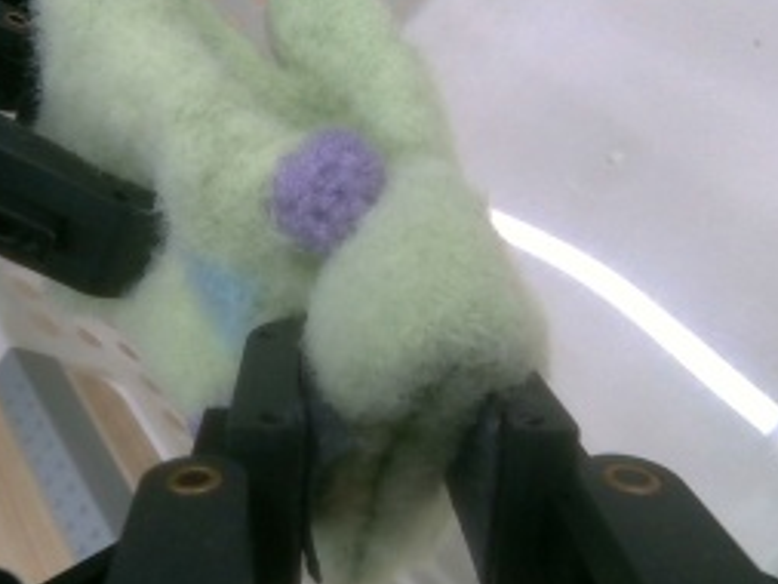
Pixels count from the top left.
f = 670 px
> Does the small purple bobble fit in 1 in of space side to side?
yes
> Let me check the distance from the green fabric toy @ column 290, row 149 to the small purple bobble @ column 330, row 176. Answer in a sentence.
My estimate is 0.3 in.
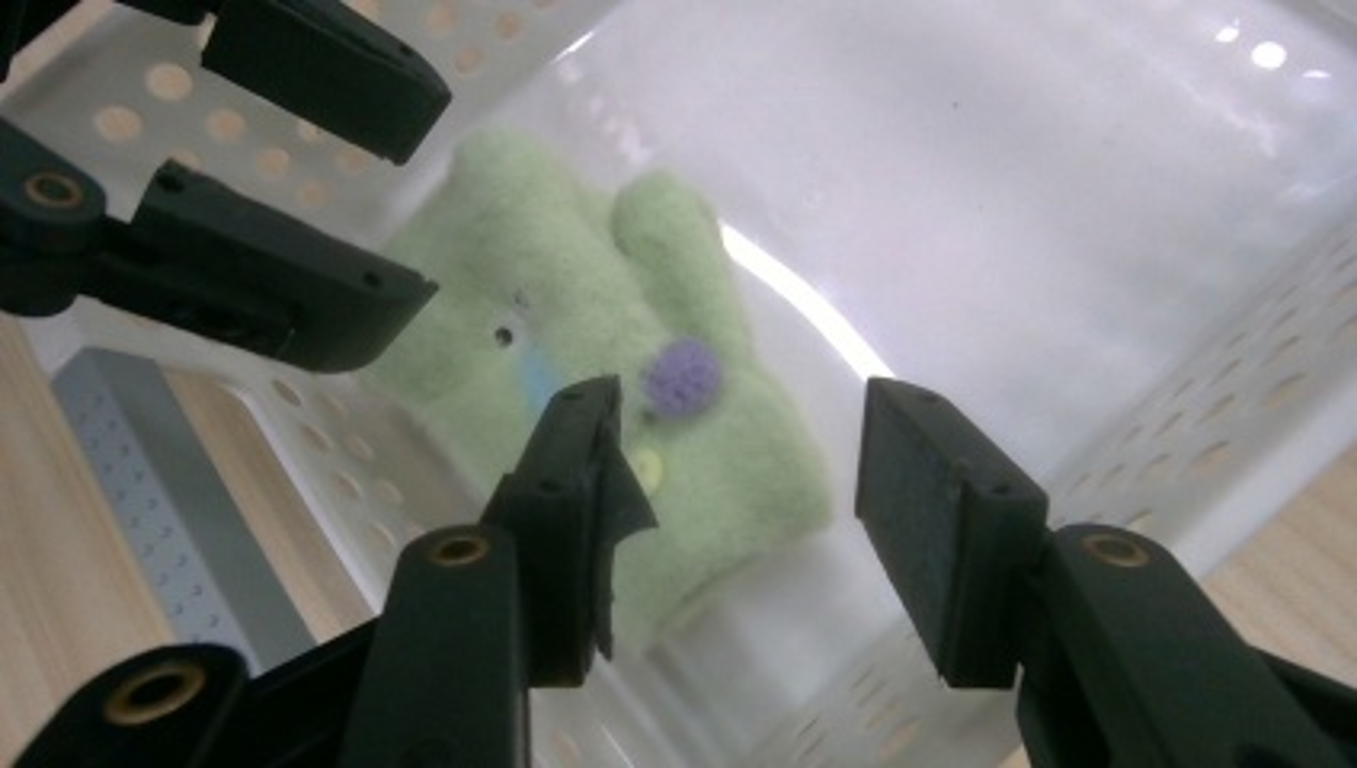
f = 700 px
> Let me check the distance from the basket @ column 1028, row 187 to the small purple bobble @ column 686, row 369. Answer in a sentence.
My estimate is 4.5 in.
